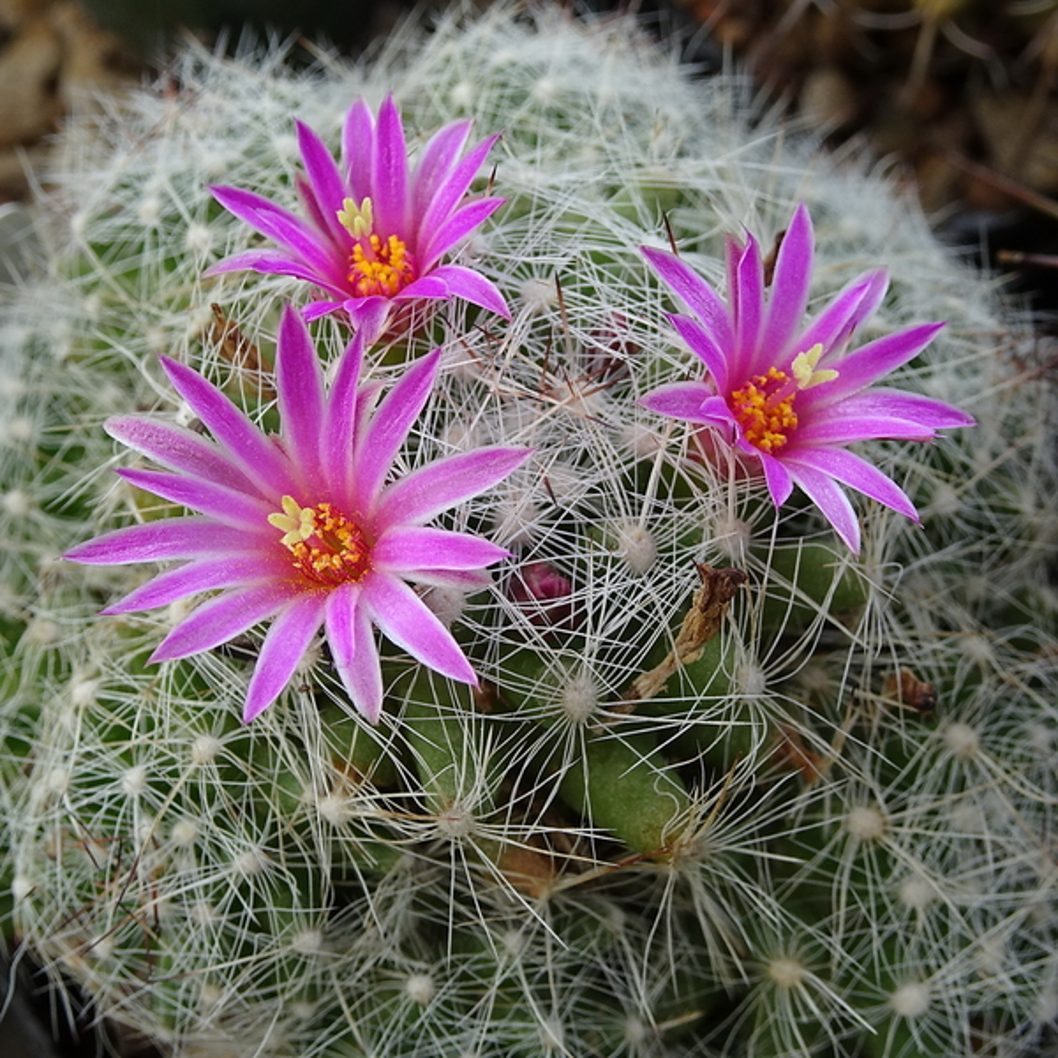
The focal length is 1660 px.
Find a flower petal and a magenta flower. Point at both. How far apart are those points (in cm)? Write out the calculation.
Flower petal: at (198, 581), depth ≈ 7.4 cm
Magenta flower: at (305, 521), depth ≈ 7.6 cm
Gap across the image ≈ 0.5 cm
Depth gap = 7.6 − 7.4 = 0.2 cm
Total distance = √(gap across the image² + depth gap²) = √(0.5² + 0.2²) = 0.5 cm
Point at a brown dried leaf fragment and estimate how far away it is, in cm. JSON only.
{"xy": [690, 632], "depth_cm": 7.9}
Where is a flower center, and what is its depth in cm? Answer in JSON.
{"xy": [776, 399], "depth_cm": 8.2}
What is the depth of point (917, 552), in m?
0.095
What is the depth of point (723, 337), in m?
0.081
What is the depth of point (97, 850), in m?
0.090
